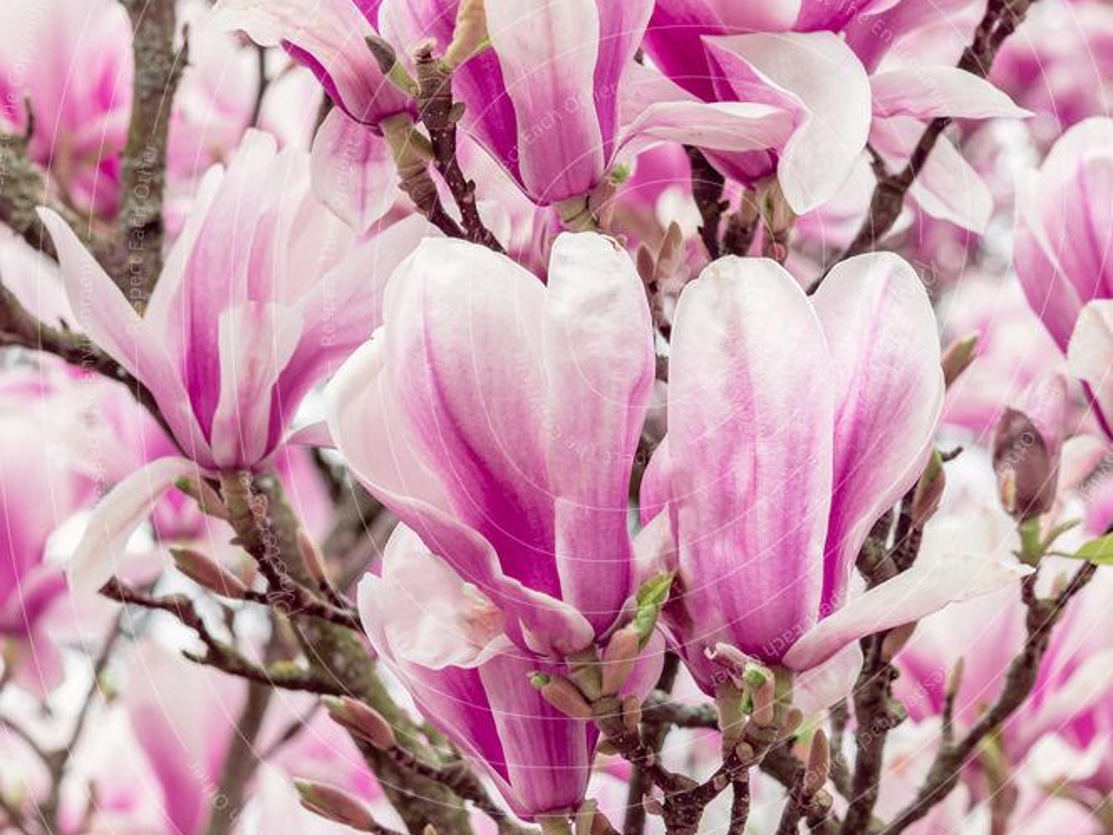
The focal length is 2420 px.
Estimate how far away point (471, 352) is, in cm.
45.5
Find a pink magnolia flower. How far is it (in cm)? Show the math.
Location: (230, 322)
Edges: (72, 577), (314, 198)
Size in pixels = √((314 − 72)² + (577 − 198)²) = 450 px
Physical size ≈ 9.7 cm
Depth = focal length × physical size ÷ size in pixels = 2420 × 9.7 ÷ 450 = 52.2 cm
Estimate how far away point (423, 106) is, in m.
0.488
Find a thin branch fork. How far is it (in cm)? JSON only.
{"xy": [1003, 703], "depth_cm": 57.2}
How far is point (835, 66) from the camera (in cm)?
49.2
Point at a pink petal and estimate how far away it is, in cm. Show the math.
Location: (748, 456)
Edges: (748, 259), (755, 654)
Size in pixels = √((755 − 748)² + (654 − 259)²) = 395 px
Physical size ≈ 7.5 cm
Depth = focal length × physical size ÷ size in pixels = 2420 × 7.5 ÷ 395 = 45.9 cm
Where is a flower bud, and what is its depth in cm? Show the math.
Location: (1030, 450)
Edges: (1018, 520), (1045, 378)
Size in pixels = √((1045 − 1018)² + (520 − 378)²) = 145 px
Physical size ≈ 3.4 cm
Depth = focal length × physical size ÷ size in pixels = 2420 × 3.4 ÷ 145 = 56.7 cm
